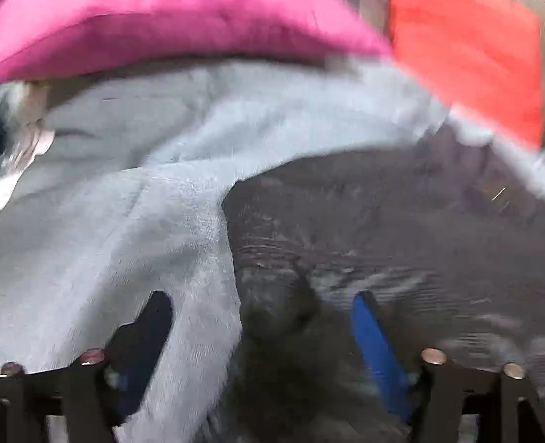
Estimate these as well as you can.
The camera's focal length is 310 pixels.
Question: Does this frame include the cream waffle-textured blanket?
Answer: no

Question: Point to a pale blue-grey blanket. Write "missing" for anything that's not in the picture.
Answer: (103,233)

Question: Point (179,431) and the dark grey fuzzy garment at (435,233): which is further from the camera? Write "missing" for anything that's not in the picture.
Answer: the dark grey fuzzy garment at (435,233)

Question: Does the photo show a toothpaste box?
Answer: no

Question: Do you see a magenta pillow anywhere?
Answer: yes

